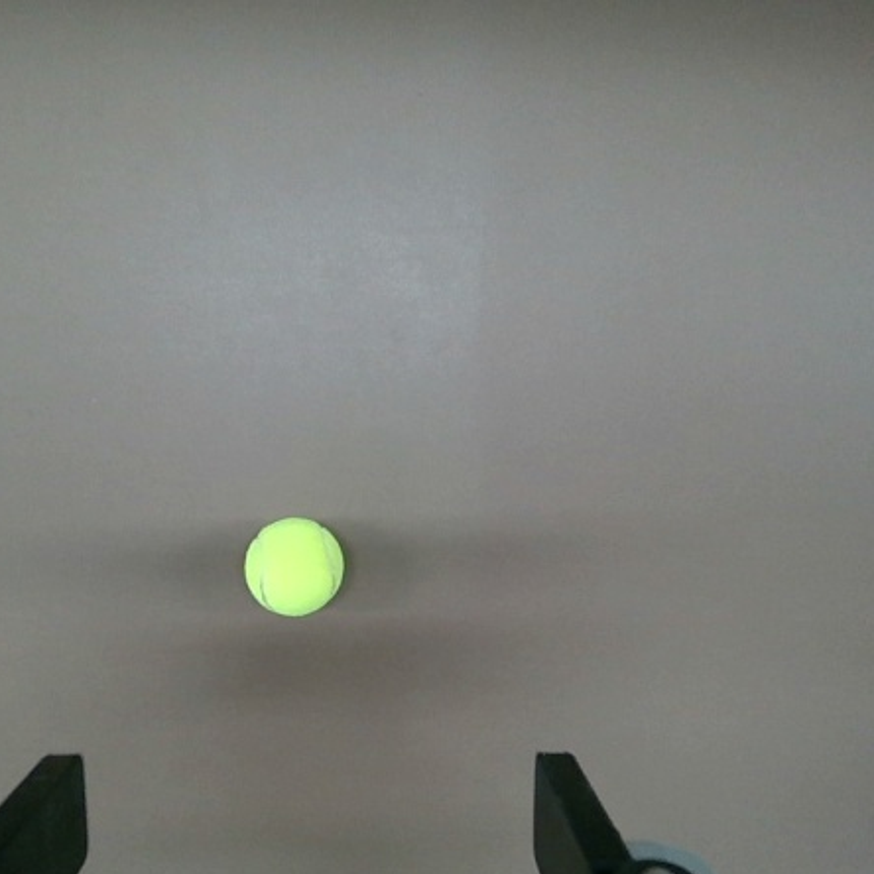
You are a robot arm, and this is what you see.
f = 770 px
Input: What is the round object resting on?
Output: The tennis ball is on a plain grey surface.
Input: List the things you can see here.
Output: tennis ball, grey surface, two dark gripper fingers, part of a pale object at the bottom edge
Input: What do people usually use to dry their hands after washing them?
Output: a towel
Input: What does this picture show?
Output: A bright yellow-green tennis ball sits on a plain grey surface, with two dark gripper fingers at the bottom edge.
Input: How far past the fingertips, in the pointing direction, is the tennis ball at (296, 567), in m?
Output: 0.309
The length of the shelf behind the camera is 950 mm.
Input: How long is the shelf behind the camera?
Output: 950 mm
